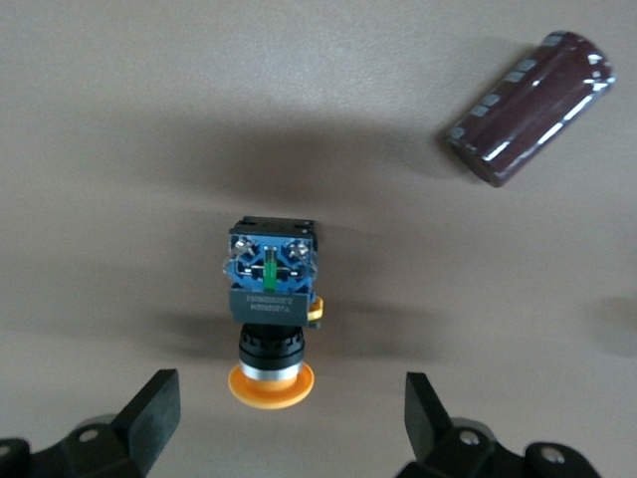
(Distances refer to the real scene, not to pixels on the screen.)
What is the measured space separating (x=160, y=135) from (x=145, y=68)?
27 millimetres

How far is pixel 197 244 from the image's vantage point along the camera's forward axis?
0.580ft

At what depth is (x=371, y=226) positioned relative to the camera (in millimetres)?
173

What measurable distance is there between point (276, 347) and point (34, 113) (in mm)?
140

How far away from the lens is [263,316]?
15.7 centimetres

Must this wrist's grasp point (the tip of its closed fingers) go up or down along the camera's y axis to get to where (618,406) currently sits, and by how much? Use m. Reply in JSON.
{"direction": "down", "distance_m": 0.029}

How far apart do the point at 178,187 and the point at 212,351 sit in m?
0.08

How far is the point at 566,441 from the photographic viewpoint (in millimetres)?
211

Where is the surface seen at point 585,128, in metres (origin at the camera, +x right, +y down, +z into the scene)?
(0.111, -0.047, 0.160)

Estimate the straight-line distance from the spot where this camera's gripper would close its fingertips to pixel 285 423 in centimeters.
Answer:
6.0

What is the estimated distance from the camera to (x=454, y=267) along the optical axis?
0.589 feet

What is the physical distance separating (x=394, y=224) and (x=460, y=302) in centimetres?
5.2

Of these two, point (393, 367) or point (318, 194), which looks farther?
point (393, 367)

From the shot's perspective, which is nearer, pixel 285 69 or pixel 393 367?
pixel 285 69

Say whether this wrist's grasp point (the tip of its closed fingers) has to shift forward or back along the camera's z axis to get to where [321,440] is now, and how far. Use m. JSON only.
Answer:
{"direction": "forward", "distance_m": 0.048}

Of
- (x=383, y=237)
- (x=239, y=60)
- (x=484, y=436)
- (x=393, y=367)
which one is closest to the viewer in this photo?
(x=484, y=436)

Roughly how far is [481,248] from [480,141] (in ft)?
0.18

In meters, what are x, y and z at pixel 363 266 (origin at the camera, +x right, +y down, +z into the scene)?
(0.020, 0.012, 0.180)

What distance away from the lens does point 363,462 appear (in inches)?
8.52

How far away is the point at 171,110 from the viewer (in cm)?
15.8

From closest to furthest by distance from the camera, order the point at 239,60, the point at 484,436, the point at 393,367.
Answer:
the point at 484,436 → the point at 239,60 → the point at 393,367

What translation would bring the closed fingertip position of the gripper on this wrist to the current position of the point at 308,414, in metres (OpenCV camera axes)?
(0.004, 0.034, 0.042)

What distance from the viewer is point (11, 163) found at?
16.5cm

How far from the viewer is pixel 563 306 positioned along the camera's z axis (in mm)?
185

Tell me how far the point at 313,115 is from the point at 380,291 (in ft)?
0.28

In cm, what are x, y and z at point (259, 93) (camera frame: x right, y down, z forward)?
(-2.5, -6.0, 15.6)
